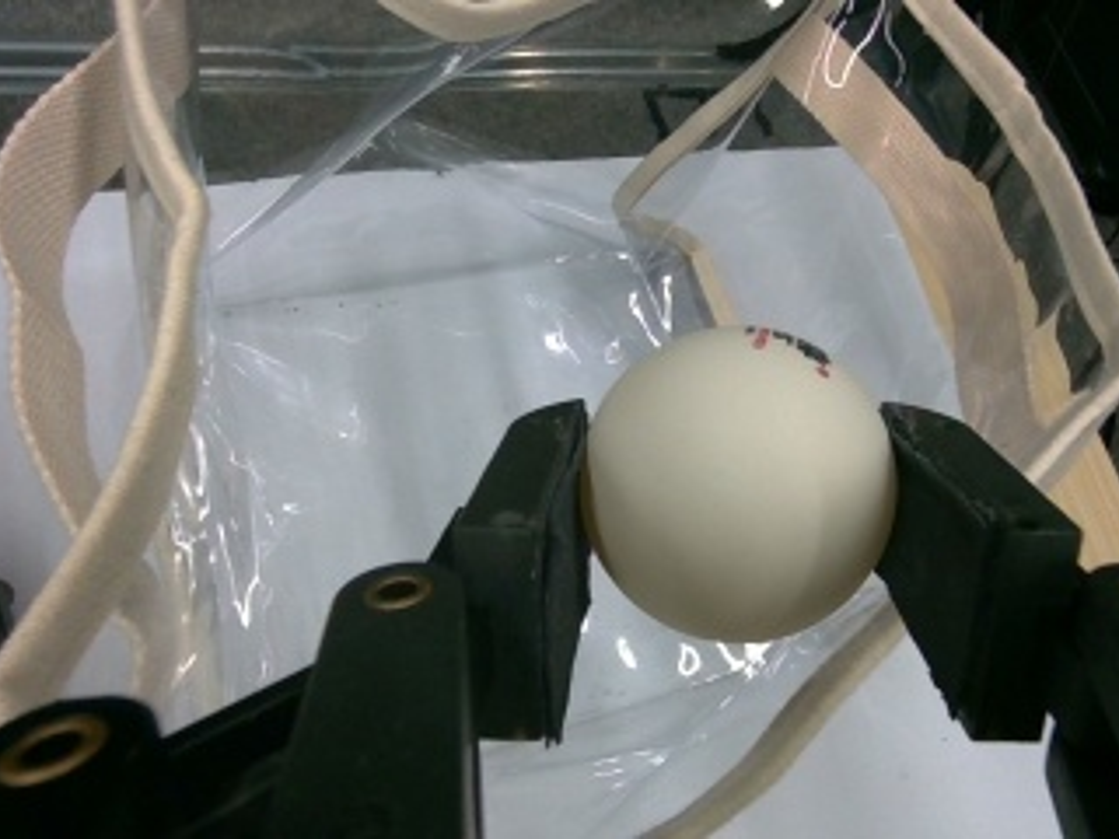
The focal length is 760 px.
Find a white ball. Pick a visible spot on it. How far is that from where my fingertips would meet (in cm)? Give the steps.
Where the fingertips would meet: at (730, 463), depth ≈ 11.2 cm
White ball: at (739, 477), depth ≈ 8.2 cm
Forward = object depth − fingertip depth = 8.2 − 11.2 = -3.0 cm
Right of the fingertips ≈ -0.1 cm
Down from the fingertips ≈ 0.0 cm
Straight-line distance = √(forward² + right² + down²) = √((-3.0)² + (-0.1)² + 0.0²) = 3.0 cm
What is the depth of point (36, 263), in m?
0.155
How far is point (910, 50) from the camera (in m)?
0.256
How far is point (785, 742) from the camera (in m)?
0.111
